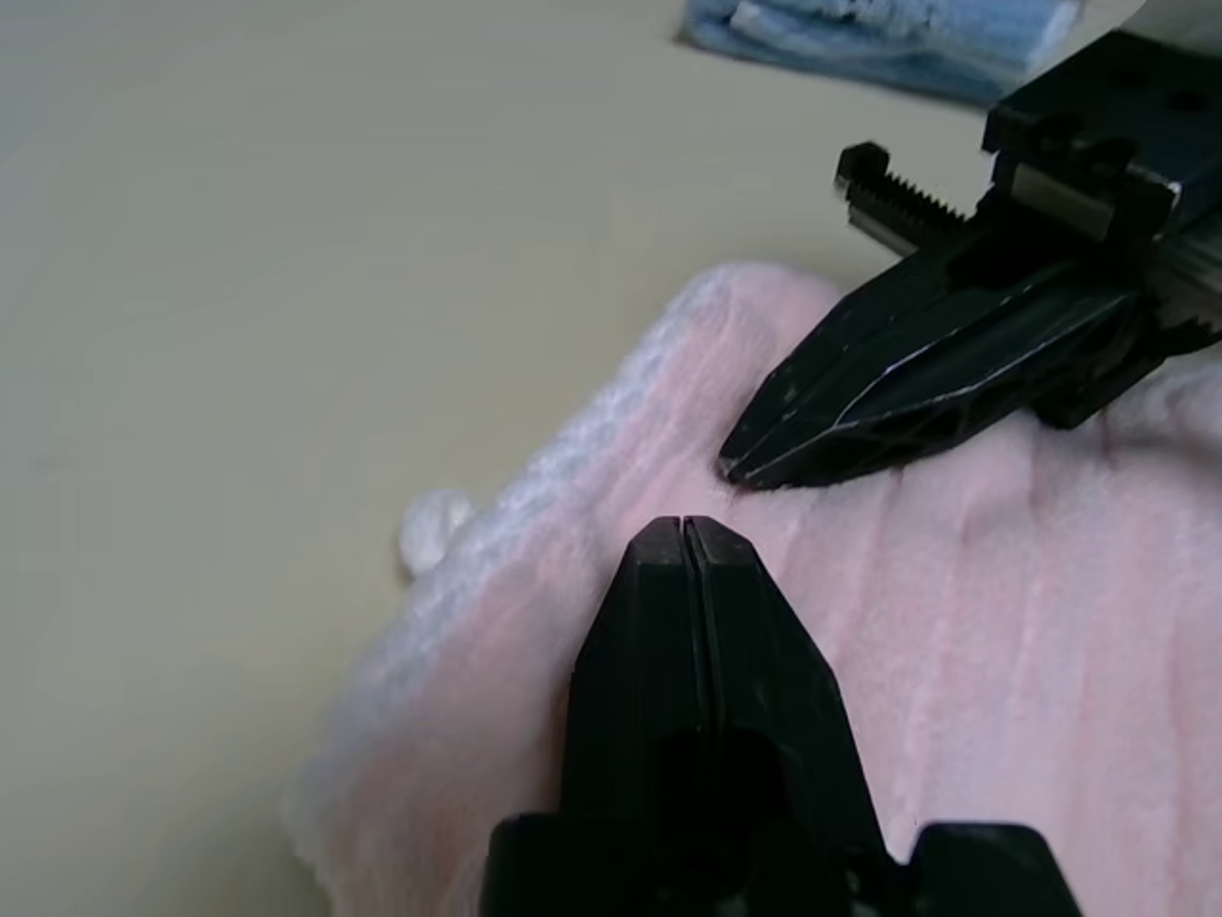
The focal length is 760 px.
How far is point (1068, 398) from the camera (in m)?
0.15
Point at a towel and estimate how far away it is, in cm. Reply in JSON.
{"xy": [957, 48], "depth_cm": 32.1}
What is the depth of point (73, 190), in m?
0.27
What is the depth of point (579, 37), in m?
0.38
